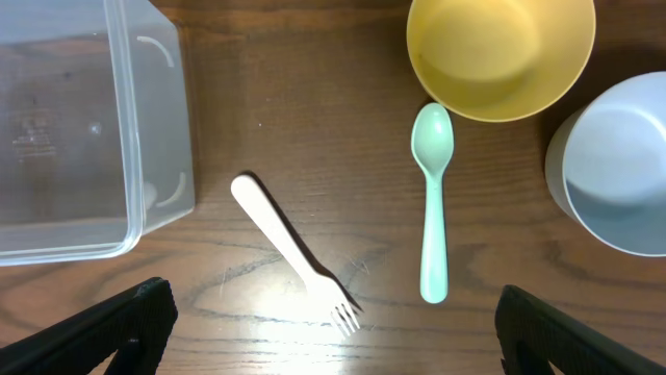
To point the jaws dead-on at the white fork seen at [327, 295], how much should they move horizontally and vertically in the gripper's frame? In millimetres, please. Left by 3mm and down by 132mm.
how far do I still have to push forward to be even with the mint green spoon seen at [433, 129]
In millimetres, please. 187mm.
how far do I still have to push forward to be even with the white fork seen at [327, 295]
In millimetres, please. 150mm.
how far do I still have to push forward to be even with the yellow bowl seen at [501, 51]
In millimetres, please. 212mm.
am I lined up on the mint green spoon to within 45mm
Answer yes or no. No.
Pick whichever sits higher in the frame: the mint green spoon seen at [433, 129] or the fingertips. The mint green spoon seen at [433, 129].
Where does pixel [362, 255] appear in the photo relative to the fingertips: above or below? Above.
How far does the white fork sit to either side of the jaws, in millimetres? Left by 3mm.
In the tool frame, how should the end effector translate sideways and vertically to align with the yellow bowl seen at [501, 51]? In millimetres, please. Right by 133mm and up by 58mm.
